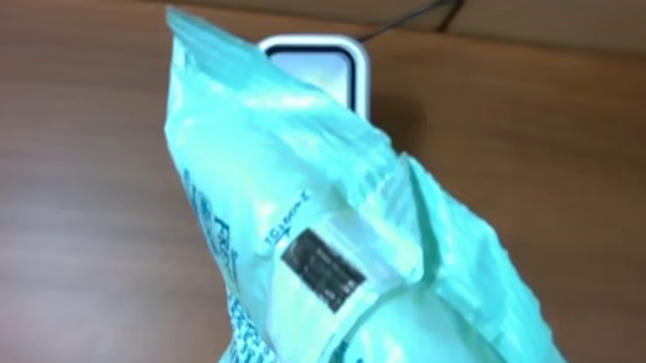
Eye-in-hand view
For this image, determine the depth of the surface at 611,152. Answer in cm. The camera is 45.2 centimeters from the surface at 611,152.
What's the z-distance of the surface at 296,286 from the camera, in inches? Roughly 3.0 inches from the viewpoint.
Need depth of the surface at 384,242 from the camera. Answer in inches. Its depth is about 3.0 inches.
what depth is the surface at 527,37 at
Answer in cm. Roughly 48.9 centimeters.
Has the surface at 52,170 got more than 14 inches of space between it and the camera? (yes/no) yes
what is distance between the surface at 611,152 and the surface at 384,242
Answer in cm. roughly 44.6 centimeters
